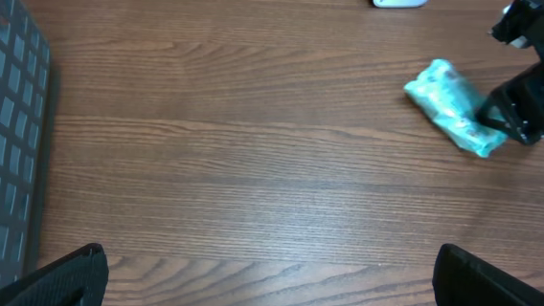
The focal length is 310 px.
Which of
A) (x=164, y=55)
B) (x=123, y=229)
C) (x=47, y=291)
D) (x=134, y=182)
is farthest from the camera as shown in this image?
(x=164, y=55)

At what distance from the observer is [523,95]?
11.70 inches

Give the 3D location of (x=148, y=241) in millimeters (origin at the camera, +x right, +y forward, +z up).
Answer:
(-129, 323, -93)

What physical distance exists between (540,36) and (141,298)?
452mm

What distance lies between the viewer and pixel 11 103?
26.9 cm

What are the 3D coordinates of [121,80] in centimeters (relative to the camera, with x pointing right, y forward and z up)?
(-19.7, 40.0, 9.4)

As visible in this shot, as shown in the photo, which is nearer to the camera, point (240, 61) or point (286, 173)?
point (286, 173)

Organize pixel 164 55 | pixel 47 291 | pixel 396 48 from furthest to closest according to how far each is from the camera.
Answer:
pixel 396 48, pixel 164 55, pixel 47 291

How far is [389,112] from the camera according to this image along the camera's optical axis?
40.2cm

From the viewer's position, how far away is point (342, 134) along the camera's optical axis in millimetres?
386

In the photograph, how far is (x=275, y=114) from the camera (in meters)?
0.39

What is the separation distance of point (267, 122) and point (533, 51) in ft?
1.35

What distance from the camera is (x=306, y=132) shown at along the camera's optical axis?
1.261 feet

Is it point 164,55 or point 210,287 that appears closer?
point 210,287

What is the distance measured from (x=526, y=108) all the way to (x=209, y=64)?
1.176 ft

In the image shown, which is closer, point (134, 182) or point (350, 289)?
point (350, 289)

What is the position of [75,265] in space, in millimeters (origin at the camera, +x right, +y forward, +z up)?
(-51, 79, -29)

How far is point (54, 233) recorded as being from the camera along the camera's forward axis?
32.0cm

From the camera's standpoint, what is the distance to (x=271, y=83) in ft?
1.35

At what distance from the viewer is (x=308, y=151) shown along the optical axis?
1.228 feet

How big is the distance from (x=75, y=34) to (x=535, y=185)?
0.63 meters

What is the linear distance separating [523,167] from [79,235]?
51.8 centimetres

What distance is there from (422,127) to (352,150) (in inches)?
3.91
